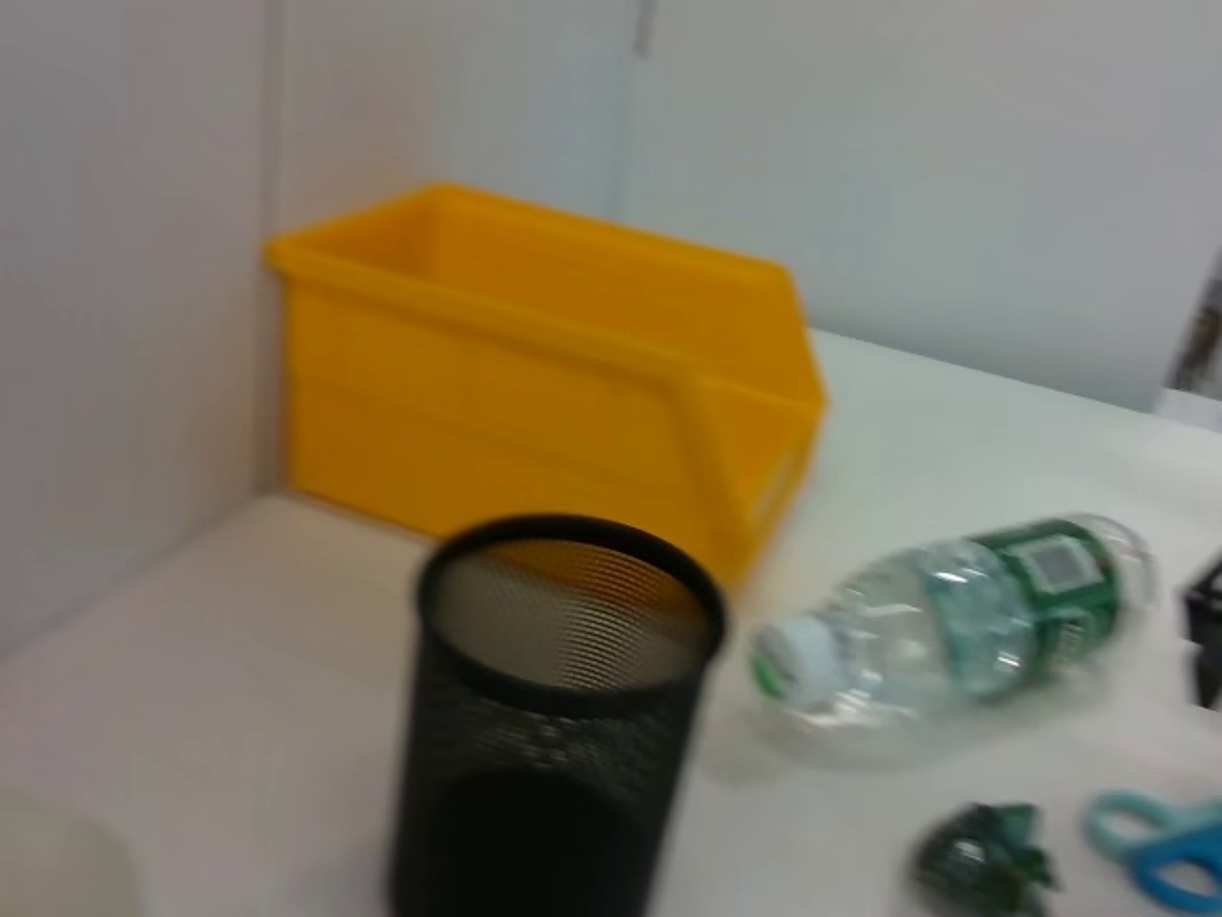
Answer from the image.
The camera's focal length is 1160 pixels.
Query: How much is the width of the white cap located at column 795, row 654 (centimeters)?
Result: 3.1cm
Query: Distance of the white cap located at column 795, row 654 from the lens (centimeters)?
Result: 39.5cm
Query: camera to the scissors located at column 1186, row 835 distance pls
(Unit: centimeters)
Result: 38.8cm
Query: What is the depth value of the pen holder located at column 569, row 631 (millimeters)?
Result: 340mm
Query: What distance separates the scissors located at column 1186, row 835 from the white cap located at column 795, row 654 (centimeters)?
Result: 14.1cm
